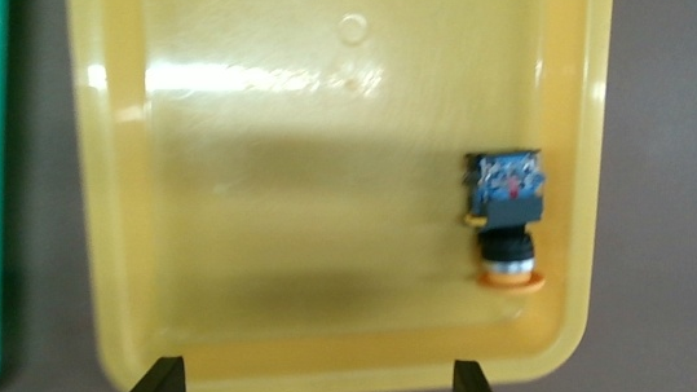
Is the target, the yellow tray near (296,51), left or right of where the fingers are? left
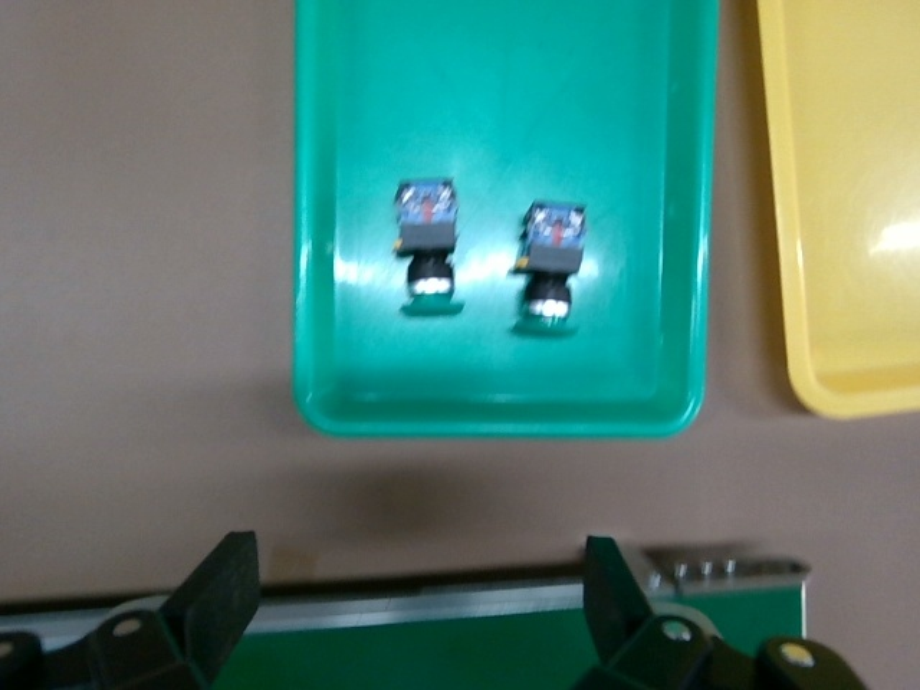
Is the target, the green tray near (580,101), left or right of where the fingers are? right
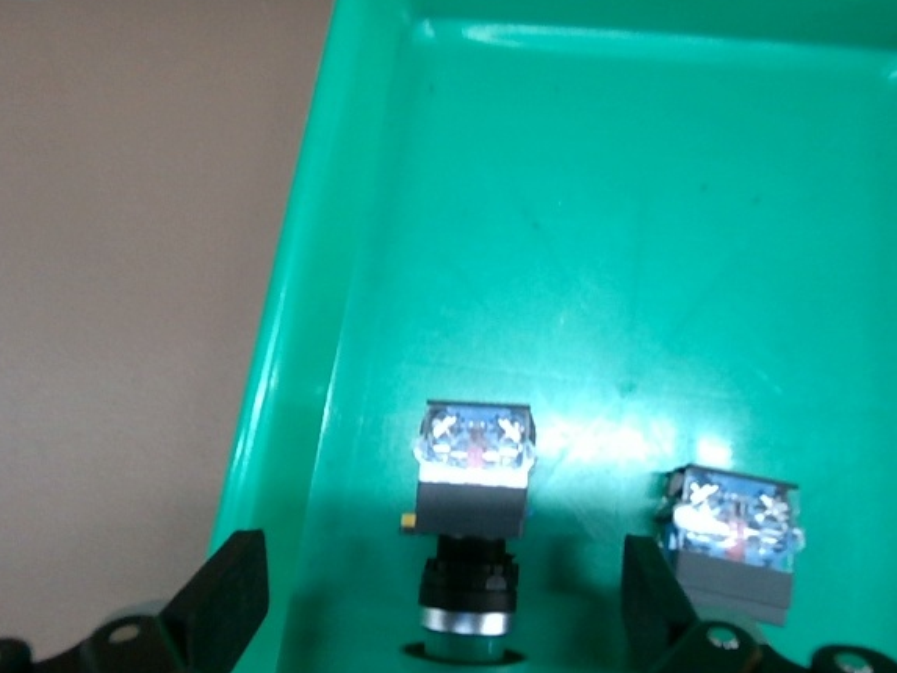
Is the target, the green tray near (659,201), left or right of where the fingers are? right
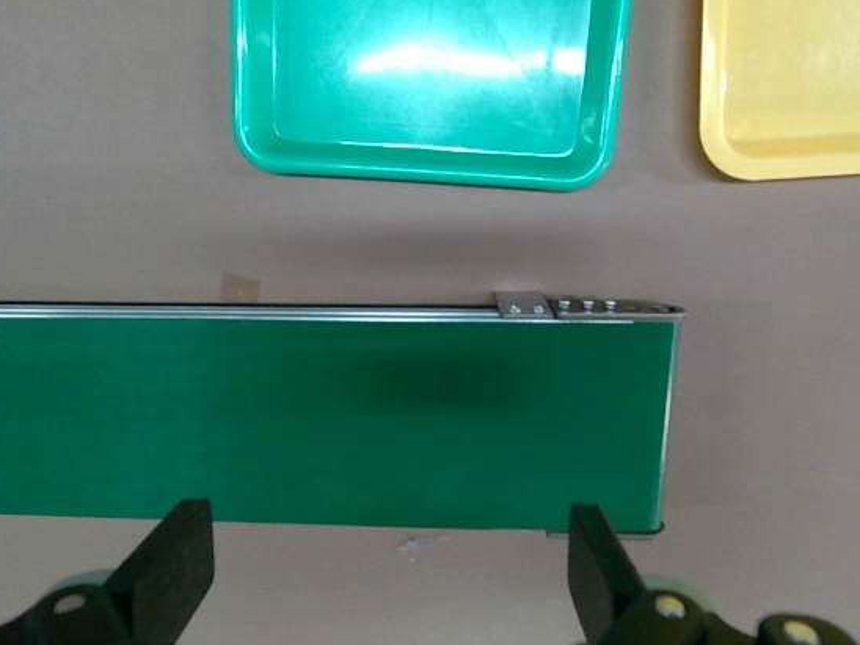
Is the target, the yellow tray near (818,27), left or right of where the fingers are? right
